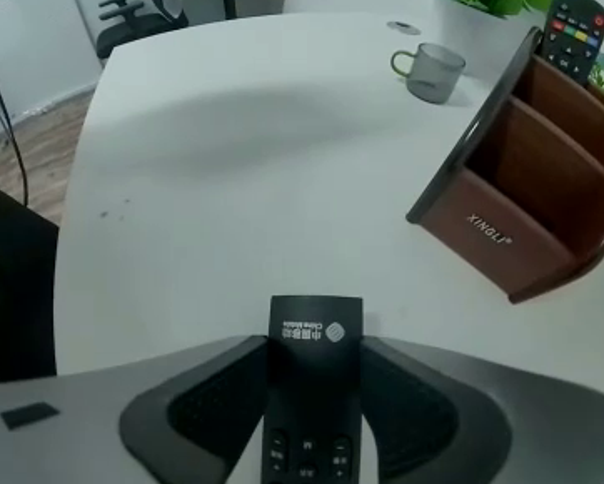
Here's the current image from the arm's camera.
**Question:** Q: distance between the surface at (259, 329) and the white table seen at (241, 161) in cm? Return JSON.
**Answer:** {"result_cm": 12.6}

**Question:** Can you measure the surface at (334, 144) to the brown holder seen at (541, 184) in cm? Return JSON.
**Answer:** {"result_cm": 15.8}

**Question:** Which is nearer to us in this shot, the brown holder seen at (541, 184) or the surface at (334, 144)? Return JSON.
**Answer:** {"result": "brown holder seen at (541, 184)"}

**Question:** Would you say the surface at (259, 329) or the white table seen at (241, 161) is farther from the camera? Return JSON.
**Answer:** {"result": "white table seen at (241, 161)"}

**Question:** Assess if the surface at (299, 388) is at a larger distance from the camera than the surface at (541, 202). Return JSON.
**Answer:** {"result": false}

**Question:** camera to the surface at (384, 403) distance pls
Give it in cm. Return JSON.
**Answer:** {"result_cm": 8.3}

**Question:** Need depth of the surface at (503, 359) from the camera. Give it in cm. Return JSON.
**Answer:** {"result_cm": 13.0}

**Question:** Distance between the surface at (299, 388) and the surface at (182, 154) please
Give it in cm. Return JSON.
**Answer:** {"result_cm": 18.8}

